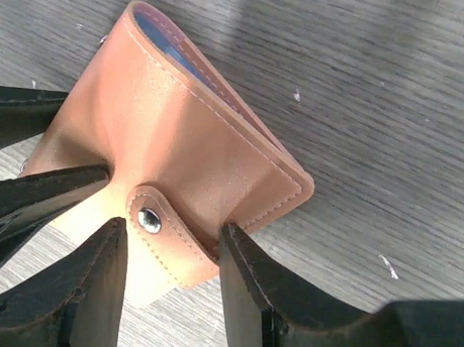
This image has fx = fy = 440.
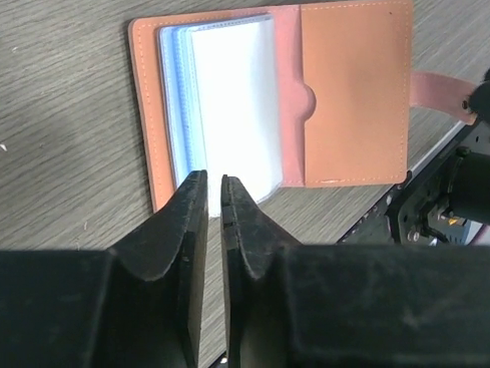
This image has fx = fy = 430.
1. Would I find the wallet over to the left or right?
right
